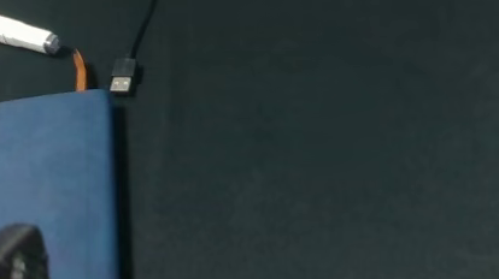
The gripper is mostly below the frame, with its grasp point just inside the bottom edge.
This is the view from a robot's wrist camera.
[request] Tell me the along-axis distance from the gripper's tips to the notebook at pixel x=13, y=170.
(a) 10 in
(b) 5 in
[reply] a
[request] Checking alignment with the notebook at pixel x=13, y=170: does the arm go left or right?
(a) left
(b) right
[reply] a
